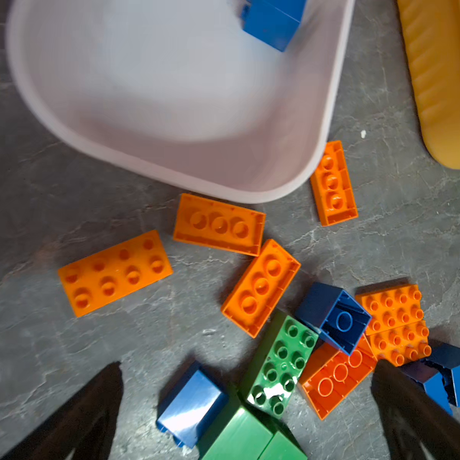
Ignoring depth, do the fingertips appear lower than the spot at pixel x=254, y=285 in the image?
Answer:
Yes.
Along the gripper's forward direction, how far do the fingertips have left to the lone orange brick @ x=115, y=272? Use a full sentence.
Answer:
Depth-wise, along the approach, the lone orange brick @ x=115, y=272 lies in front of the fingers by 8.1 cm.
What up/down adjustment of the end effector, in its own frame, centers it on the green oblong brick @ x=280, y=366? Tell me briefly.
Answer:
It's 8.3 cm down in the gripper's frame.
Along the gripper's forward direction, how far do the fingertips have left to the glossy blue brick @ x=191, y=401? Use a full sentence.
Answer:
Depth-wise, along the approach, the glossy blue brick @ x=191, y=401 lies in front of the fingers by 4.7 cm.
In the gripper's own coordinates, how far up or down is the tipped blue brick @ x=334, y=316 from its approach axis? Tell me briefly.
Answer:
You'd move 4.7 cm down.
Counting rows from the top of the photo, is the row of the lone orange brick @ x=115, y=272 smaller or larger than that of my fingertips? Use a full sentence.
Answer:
The row number is smaller for the lone orange brick @ x=115, y=272.
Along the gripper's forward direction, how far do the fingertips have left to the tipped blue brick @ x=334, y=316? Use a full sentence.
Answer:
Depth-wise, along the approach, the tipped blue brick @ x=334, y=316 lies in front of the fingers by 7.6 cm.
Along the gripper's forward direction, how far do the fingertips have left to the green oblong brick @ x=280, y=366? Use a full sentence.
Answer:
Depth-wise, along the approach, the green oblong brick @ x=280, y=366 lies in front of the fingers by 6.6 cm.
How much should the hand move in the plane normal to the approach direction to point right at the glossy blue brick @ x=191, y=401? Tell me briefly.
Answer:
Move 3.7 cm left and 8.9 cm down.
